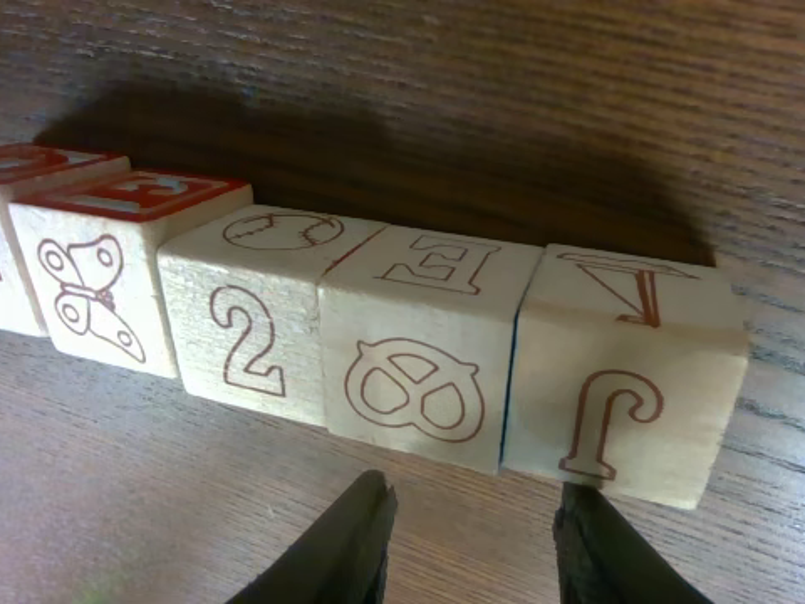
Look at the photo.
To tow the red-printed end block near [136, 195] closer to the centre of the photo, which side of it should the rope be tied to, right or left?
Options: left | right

right

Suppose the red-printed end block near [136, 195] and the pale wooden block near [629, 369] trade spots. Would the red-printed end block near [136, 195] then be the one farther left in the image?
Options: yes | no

no

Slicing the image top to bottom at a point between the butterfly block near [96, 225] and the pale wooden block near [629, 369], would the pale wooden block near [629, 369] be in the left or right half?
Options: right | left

right

